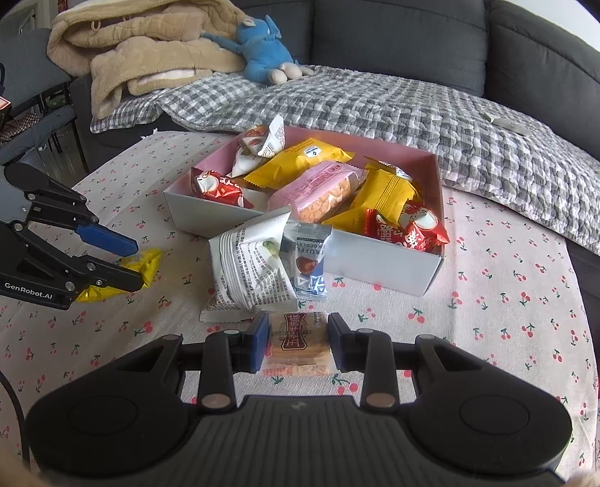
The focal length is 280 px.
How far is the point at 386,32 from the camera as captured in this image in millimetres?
605

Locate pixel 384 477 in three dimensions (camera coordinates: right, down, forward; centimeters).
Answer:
(1.4, 3.6, 3.2)

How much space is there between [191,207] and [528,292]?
1.115 ft

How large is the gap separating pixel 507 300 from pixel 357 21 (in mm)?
869

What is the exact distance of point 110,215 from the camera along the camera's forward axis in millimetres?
310

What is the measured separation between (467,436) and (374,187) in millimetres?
233

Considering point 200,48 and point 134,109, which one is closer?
point 134,109

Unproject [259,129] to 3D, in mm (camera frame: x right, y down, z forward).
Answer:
(-45, -150, 309)

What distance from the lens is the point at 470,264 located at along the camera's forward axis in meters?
0.234

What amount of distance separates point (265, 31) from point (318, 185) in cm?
76.0

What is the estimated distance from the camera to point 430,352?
7.5cm

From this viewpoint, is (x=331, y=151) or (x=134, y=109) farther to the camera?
(x=134, y=109)

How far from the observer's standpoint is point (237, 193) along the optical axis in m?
0.255

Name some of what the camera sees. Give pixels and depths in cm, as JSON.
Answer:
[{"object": "brown biscuit pack", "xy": [299, 342], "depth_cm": 13.6}]

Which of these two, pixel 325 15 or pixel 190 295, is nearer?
pixel 190 295

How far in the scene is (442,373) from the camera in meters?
0.061

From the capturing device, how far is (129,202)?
328mm

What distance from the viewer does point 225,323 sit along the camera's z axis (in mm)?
195
